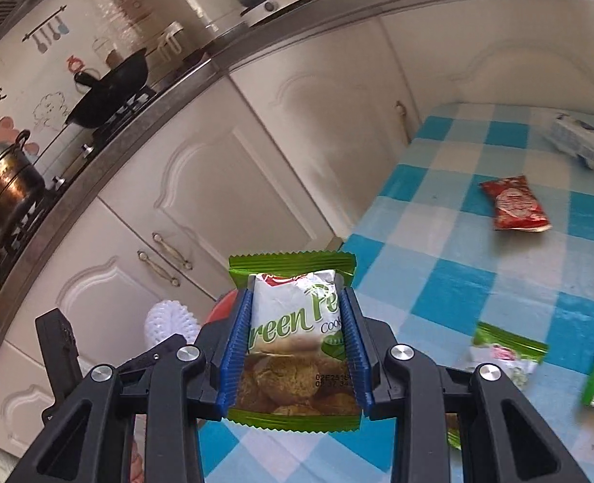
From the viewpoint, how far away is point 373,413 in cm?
6.6

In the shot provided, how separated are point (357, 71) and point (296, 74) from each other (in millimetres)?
138

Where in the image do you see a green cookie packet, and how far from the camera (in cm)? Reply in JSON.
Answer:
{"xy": [296, 337], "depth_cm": 10.6}

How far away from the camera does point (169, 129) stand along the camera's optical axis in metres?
0.571

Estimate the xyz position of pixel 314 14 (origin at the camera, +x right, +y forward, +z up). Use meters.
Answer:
(0.026, 0.353, 0.342)

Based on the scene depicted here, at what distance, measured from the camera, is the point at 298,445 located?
0.620 feet

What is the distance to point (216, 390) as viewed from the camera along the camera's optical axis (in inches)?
2.75

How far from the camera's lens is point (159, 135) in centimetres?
55.9

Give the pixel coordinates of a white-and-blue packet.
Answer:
(580,142)

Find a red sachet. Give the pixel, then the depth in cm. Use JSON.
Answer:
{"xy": [515, 205], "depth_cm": 20.5}

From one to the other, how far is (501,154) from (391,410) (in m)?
0.318

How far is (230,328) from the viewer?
0.307 ft

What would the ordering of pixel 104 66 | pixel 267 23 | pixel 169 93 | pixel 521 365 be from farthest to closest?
pixel 104 66, pixel 169 93, pixel 267 23, pixel 521 365

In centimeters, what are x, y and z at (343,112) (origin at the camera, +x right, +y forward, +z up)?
(9.1, 53.1, 24.9)

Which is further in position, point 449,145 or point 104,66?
point 104,66

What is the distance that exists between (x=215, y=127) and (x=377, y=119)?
0.375 meters

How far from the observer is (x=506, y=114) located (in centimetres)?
29.7

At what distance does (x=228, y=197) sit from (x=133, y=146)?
27.0cm

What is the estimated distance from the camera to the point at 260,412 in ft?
0.330

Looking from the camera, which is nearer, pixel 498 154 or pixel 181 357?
pixel 181 357

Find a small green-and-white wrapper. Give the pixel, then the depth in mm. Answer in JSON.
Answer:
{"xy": [508, 349], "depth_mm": 145}
